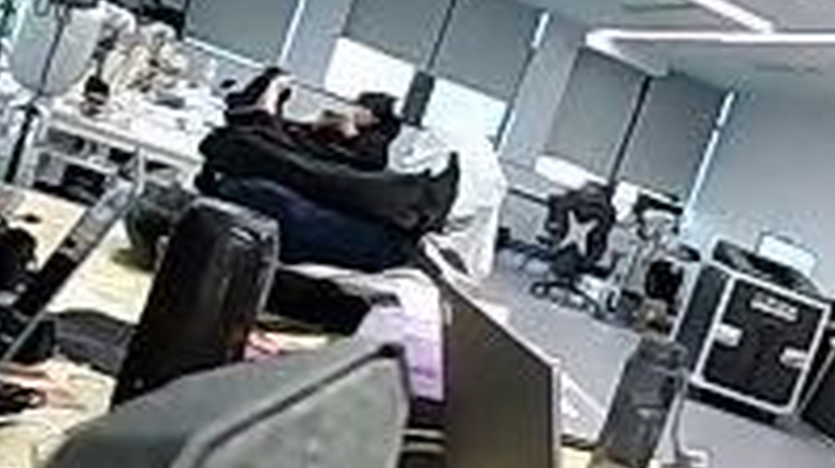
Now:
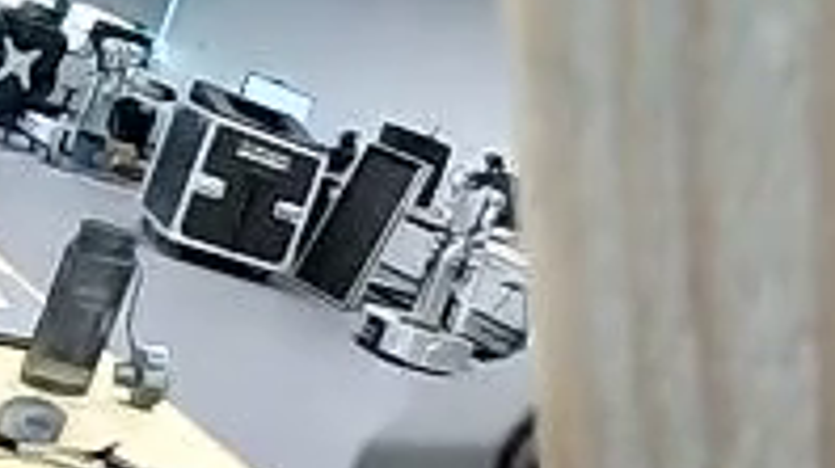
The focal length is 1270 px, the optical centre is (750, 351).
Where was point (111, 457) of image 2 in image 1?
out of view
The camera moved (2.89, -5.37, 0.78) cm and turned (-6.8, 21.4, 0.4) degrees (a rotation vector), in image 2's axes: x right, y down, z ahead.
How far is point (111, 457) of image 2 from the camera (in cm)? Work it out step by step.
Same point in image 1: out of view, so can't triangulate
Estimated depth: about 129.9 cm
